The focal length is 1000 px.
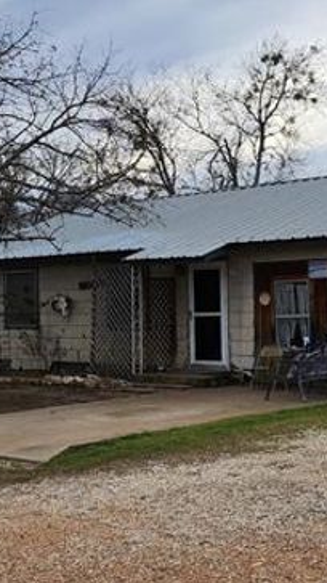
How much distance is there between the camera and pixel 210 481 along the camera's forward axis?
25.5 feet

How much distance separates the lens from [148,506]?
6962 mm

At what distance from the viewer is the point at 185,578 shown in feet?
16.9

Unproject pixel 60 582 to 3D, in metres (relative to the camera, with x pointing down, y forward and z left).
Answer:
(1.53, 5.23, 0.54)

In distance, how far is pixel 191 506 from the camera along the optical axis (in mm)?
6872

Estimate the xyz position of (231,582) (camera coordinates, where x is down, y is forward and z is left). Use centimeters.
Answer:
(148, 506, -35)

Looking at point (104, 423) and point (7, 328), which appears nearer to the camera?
point (104, 423)

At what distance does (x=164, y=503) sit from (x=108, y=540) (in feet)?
3.35

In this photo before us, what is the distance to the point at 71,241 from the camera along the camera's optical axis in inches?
754

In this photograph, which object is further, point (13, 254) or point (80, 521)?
point (13, 254)

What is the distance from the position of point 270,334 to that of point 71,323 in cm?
429

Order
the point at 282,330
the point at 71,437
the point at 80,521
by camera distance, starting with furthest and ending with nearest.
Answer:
the point at 282,330 > the point at 71,437 > the point at 80,521

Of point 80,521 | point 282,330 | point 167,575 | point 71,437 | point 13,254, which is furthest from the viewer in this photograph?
point 13,254

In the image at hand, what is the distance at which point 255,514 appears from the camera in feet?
21.4

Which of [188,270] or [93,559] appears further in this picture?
[188,270]

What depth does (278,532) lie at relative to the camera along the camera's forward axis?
6022 mm

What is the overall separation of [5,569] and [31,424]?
6307 millimetres

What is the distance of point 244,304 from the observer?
16.1 m

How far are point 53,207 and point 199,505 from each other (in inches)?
346

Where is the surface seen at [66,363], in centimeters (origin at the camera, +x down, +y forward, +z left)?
(133, 1834, 178)

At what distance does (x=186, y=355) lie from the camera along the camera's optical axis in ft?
55.1

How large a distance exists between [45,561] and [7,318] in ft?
46.1

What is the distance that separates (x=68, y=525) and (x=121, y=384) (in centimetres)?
972
